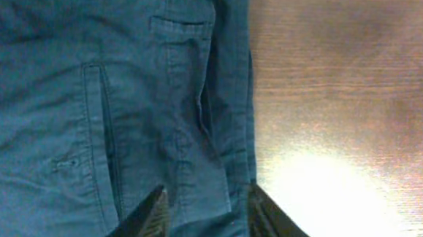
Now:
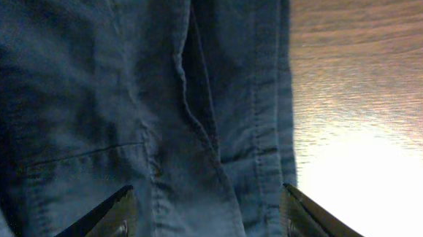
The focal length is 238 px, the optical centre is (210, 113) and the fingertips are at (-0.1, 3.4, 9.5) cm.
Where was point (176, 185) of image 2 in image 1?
[194, 160]
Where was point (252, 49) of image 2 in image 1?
[233, 95]
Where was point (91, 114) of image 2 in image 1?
[150, 124]
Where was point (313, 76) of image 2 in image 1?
[265, 111]
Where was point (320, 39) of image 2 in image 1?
[269, 92]
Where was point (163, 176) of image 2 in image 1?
[187, 156]
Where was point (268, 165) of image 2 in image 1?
[240, 159]
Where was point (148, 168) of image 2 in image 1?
[178, 153]
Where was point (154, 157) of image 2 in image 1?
[182, 147]
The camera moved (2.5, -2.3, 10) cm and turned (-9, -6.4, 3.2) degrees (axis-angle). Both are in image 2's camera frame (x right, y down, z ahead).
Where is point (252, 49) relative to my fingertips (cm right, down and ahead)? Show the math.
Same point in image 1: (233, 95)
Lens distortion: small
Without the rotation = (233, 95) rotated by (9, 6.4, -3.2) degrees = (259, 54)
Shift in x = 259 - 252 = 7 px, too small to triangulate
Depth by eye ≈ 12.4 cm
Right of the camera = (x - centre x) · depth / focal length = (252 - 210) · 12.4 / 238 = 2.2 cm
Down from the camera = (y - centre y) · depth / focal length = (49 - 113) · 12.4 / 238 = -3.3 cm
From the fingertips = (right, down, depth) - fingertips = (2.2, -3.3, 12.4) - (-0.1, 3.4, 9.5) = (2.3, -6.7, 2.9) cm
Would closing now pinch that exact spot? no
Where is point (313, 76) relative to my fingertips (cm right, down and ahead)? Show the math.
Same point in image 1: (265, 111)
Lens distortion: small
Without the rotation = (265, 111) rotated by (9, 6.4, -3.2) degrees = (294, 69)
Shift in x = 294 - 313 = -19 px
Pixels from centre = 294 - 210 = 84 px
Depth = (focal length · move right - pixels from centre · move ahead) / shift = (238 · 2.5 - 84 · 10) / (-19) = (595 - 840) / (-19) = -245 / (-19) = 12.9 cm
Right of the camera = (x - centre x) · depth / focal length = (313 - 210) · 12.9 / 238 = 5.6 cm
Down from the camera = (y - centre y) · depth / focal length = (76 - 113) · 12.9 / 238 = -2.0 cm
From the fingertips = (right, down, depth) - fingertips = (5.6, -2.0, 12.9) - (-0.1, 3.4, 9.5) = (5.7, -5.4, 3.4) cm
Would closing now pinch that exact spot? no
